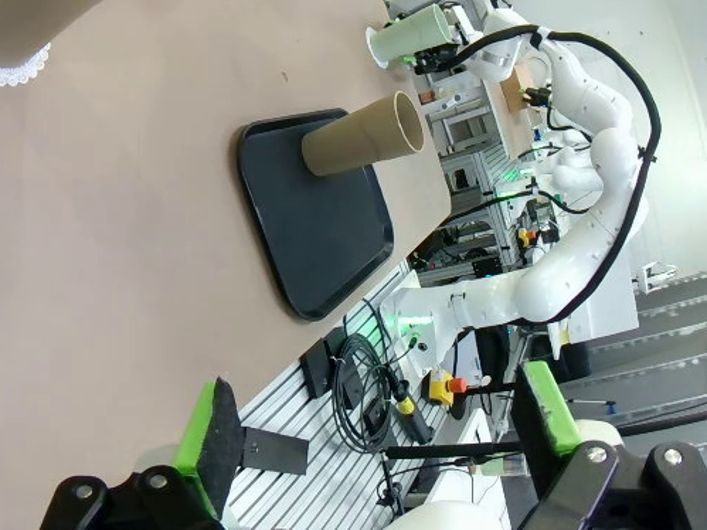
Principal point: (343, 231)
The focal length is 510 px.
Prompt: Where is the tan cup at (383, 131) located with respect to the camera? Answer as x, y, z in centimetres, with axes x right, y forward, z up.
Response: (5.3, 64.4, 12.5)

